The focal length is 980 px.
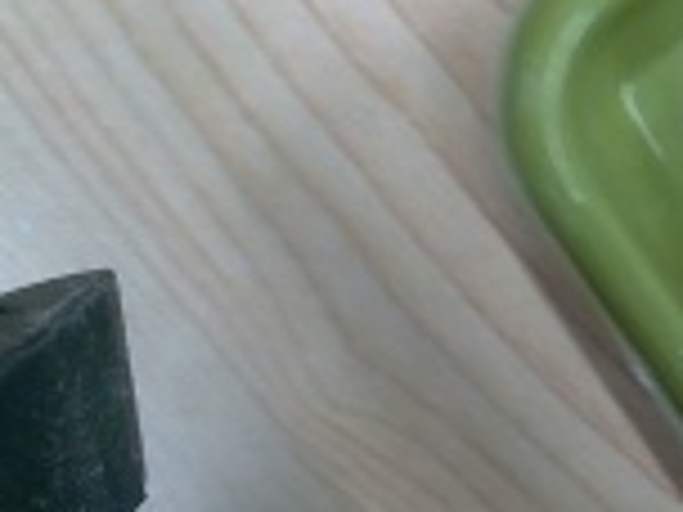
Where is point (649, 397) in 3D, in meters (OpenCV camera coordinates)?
(0.051, 0.023, 0.155)

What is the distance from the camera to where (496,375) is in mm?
157

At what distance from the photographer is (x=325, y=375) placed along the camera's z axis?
0.160 metres

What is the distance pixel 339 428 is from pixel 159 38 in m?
0.066

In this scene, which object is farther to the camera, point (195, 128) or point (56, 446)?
point (195, 128)

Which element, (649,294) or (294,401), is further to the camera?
(294,401)

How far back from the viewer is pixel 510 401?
15.8 cm

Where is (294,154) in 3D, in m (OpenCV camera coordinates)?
(-0.006, -0.015, 0.153)

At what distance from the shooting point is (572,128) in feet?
0.368

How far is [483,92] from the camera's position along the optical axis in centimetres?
14.8

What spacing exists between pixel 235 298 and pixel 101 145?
3.0 centimetres

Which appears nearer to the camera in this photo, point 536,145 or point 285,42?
point 536,145

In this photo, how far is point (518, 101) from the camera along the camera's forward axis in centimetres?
11.3

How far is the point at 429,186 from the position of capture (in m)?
0.151

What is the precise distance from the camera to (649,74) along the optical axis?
0.447ft

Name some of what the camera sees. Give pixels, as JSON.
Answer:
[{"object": "green soap dish", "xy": [626, 141]}]

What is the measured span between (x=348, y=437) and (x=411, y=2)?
0.228 feet

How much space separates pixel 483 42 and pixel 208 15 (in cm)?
4.0
